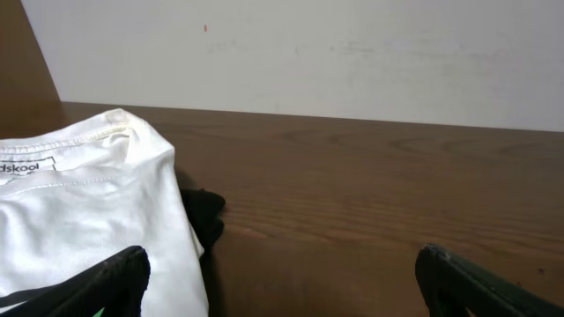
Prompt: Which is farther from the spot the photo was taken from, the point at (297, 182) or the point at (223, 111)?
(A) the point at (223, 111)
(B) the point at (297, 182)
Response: A

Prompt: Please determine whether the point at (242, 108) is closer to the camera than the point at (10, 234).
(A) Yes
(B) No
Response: B

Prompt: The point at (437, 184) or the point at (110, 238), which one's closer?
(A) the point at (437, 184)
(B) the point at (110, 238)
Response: B

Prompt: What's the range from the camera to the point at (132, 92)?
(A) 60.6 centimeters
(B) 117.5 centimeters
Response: A

